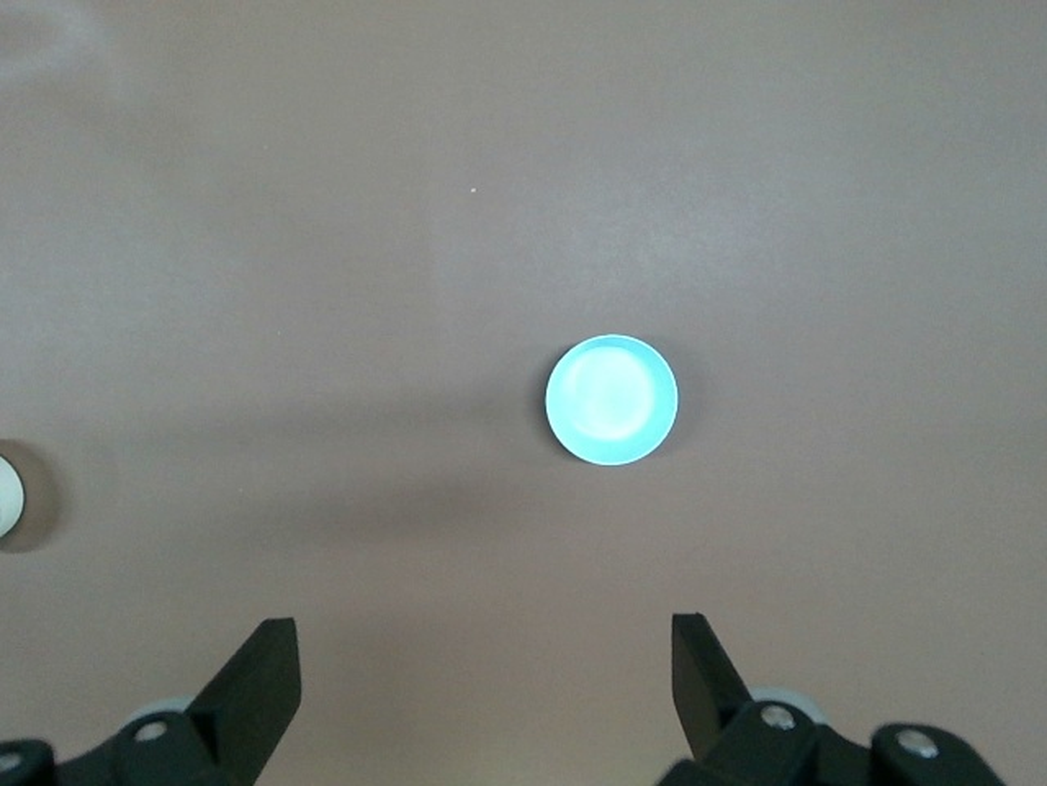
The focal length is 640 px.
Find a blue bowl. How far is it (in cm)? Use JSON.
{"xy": [611, 402], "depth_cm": 60.8}
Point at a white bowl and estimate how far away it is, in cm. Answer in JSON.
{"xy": [8, 496], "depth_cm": 61.2}
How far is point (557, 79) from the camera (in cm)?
57.8
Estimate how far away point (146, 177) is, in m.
0.600
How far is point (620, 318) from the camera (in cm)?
60.7
